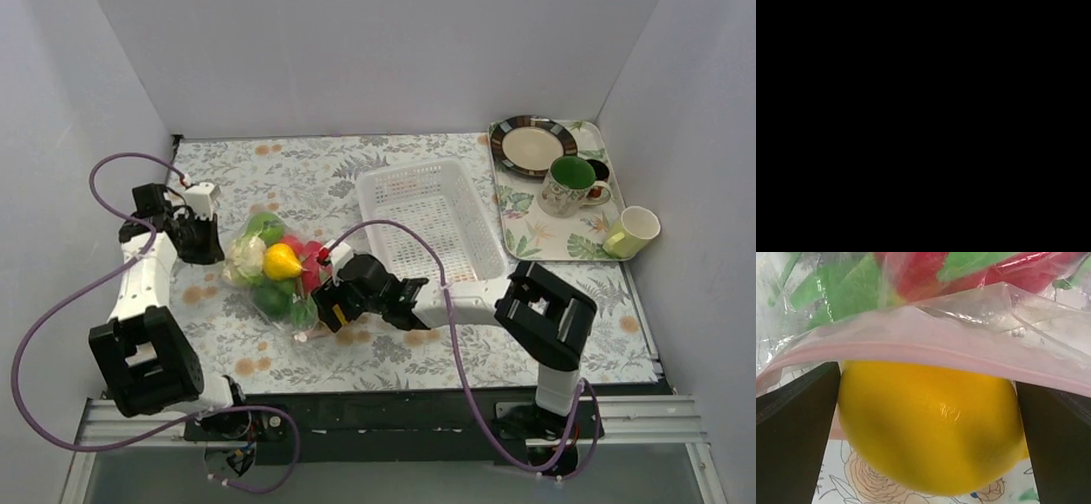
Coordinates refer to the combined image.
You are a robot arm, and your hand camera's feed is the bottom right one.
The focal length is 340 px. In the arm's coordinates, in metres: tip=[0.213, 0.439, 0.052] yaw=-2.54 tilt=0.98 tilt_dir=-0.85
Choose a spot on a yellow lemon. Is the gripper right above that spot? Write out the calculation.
Yellow lemon: at (929, 432)
Going straight down, the gripper lands at: (926, 371)
Error right in the image ≈ 0.006 m
Error up in the image ≈ -0.022 m
Image right, in the arm's axes = (cos(yaw), sin(yaw)) = (cos(-2.54), sin(-2.54)) = (-0.824, -0.566)
Image up, in the arm's axes = (-sin(yaw), cos(yaw)) = (0.566, -0.824)
Move = error right × image right + error up × image up = 0.006 × (-0.824, -0.566) + (-0.022) × (0.566, -0.824) = (-0.017, 0.015) m
Target = tip + move = (0.213, 0.439) + (-0.017, 0.015) = (0.196, 0.454) m
Distance to move = √((-0.017)² + 0.015²) = 0.023 m
Lined up (within 0.02 m)? 0.023 ≥ 0.02, so no
